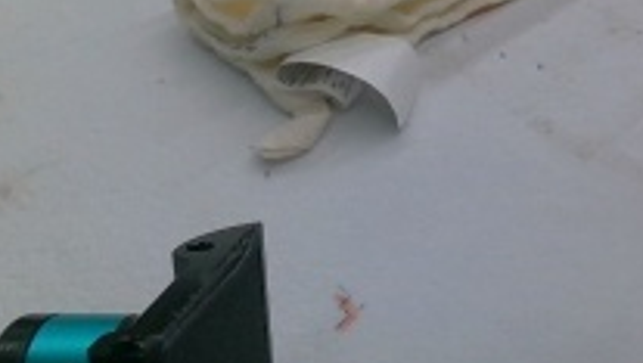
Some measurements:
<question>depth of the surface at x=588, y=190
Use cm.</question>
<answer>Approximately 19.0 cm.</answer>
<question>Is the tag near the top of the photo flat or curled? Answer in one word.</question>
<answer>Curled</answer>
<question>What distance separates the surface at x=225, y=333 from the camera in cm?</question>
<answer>Depth: 8.5 cm.</answer>
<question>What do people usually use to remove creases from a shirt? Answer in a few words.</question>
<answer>A hot iron</answer>
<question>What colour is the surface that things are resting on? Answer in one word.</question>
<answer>White</answer>
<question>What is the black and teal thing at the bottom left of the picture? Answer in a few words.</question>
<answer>Part of the gripper</answer>
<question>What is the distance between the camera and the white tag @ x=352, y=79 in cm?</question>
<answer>It's 21.7 cm away.</answer>
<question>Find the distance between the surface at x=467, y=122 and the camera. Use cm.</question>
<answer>I'd say 21.4 cm.</answer>
